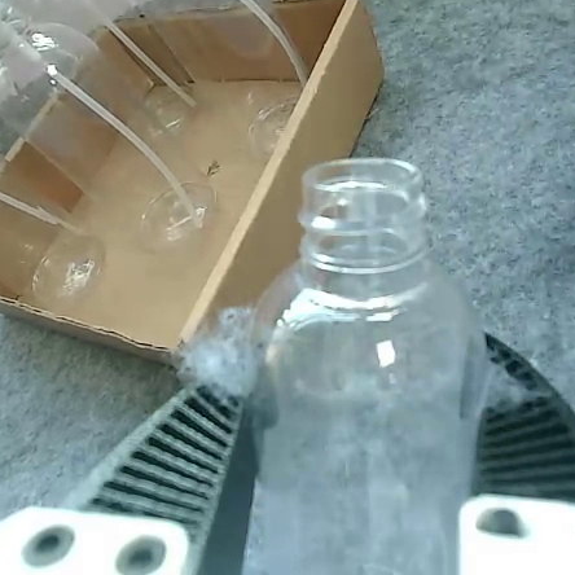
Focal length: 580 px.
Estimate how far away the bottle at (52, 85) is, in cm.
20.0
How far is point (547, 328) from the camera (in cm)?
17.1
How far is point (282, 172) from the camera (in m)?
0.197
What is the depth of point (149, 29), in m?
0.276
